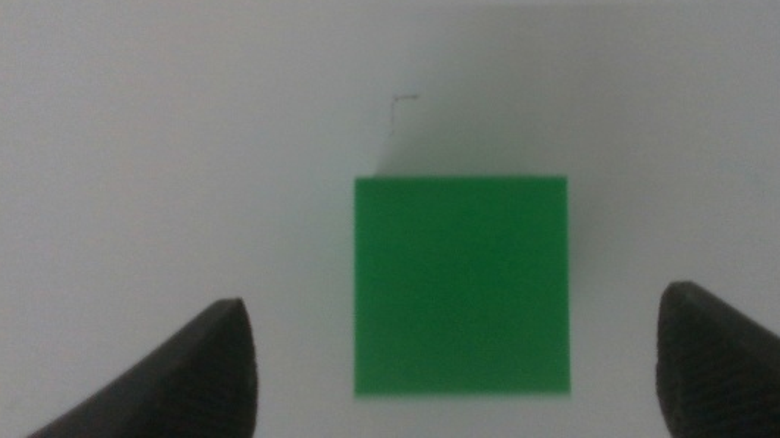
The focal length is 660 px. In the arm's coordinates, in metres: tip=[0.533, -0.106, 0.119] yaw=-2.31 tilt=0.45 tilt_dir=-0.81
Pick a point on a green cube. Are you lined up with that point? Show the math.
Green cube: at (460, 237)
Where the gripper would land: (459, 315)
Offset right in the picture ~ 0.001 m
Offset up in the picture ~ 0.017 m
Picture right, in the arm's axes = (cos(yaw), sin(yaw)) = (cos(-2.31), sin(-2.31)) = (-0.674, -0.739)
Picture up, in the arm's axes = (-sin(yaw), cos(yaw)) = (0.739, -0.674)
Move = offset right * picture right + offset up * picture up = 0.001 * (-0.674, -0.739) + 0.017 * (0.739, -0.674) = (0.012, -0.012) m
New position = tip + move = (0.533, -0.106) + (0.012, -0.012) = (0.545, -0.118) m
Length of the move = sqrt(0.012**2 + (-0.012)**2) = 0.017 m
Lined up (within 0.02 m)? 0.017 < 0.02, so yes
